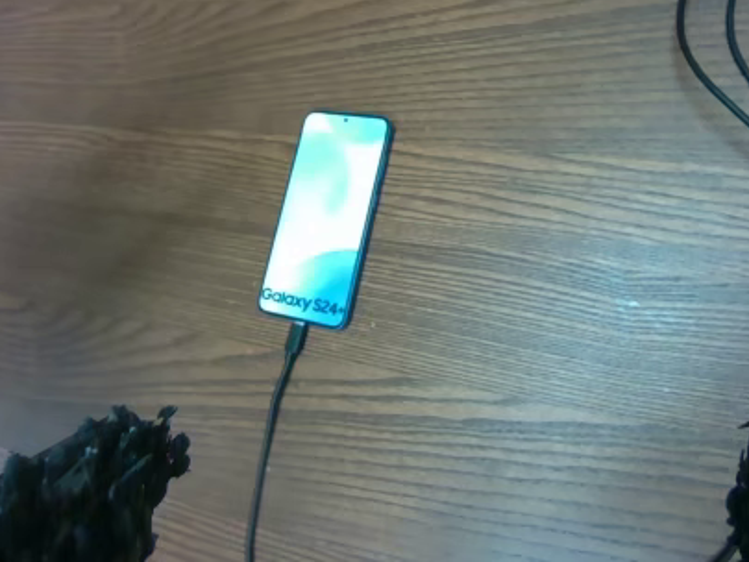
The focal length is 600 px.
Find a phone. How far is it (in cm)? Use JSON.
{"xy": [344, 143], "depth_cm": 44.9}
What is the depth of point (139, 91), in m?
0.535
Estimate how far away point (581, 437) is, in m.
0.365
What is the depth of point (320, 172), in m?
0.450
